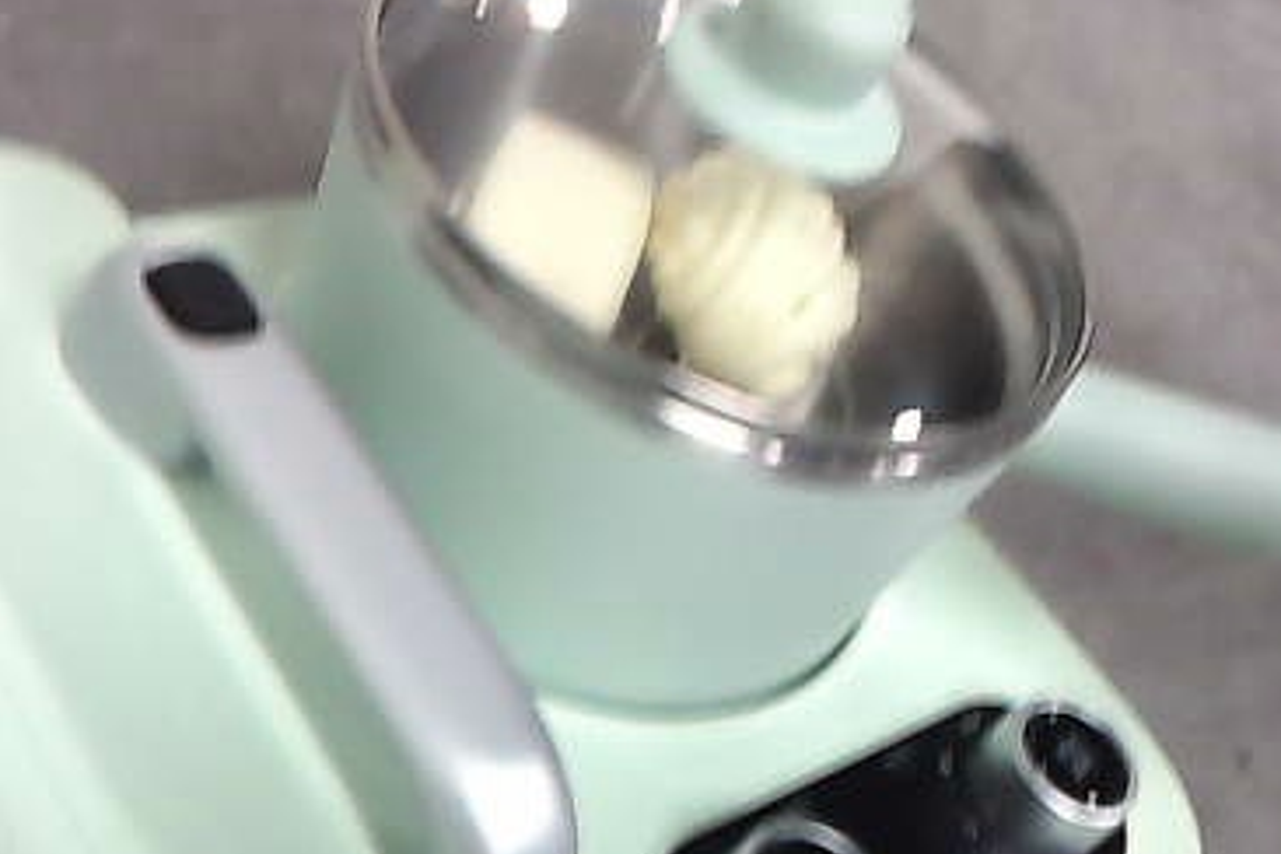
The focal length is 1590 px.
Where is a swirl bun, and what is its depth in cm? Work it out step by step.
Pixel: (761, 267)
Endpoints: (648, 222), (851, 324)
Span in the image = √((851 − 648)² + (324 − 222)²) = 227 px
Physical span ≈ 4.9 cm
Distance from the camera = focal length × physical span / span in the image = 1590 × 4.9 / 227 = 34.3 cm
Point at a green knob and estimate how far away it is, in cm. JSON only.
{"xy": [799, 47], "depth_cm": 29.0}
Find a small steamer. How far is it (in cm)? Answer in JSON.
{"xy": [659, 404], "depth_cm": 26.5}
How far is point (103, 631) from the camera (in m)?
0.267
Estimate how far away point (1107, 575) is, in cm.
51.6
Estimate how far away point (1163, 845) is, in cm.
36.2
